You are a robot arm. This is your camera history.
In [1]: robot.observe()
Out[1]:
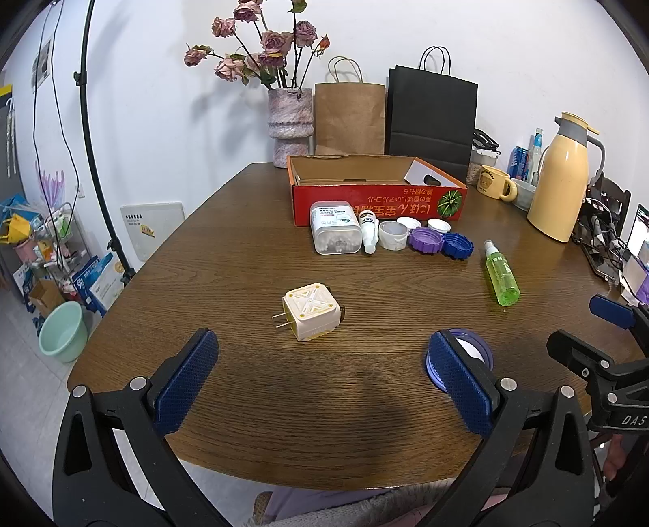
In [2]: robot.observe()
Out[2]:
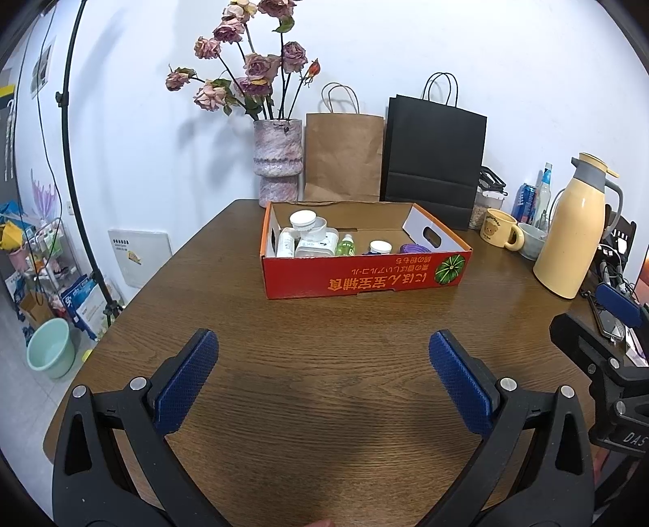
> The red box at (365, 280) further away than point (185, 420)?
yes
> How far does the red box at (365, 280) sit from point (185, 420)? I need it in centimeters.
about 28.6 cm
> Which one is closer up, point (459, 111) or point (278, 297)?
point (278, 297)
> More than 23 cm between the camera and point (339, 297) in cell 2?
yes
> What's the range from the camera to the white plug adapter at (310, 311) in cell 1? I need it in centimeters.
about 21.3 cm
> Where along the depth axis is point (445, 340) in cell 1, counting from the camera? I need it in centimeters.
about 9.6 cm
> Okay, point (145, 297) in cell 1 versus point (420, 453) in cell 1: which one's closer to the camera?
point (420, 453) in cell 1
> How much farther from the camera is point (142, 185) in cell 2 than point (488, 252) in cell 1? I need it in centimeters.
41.2 cm
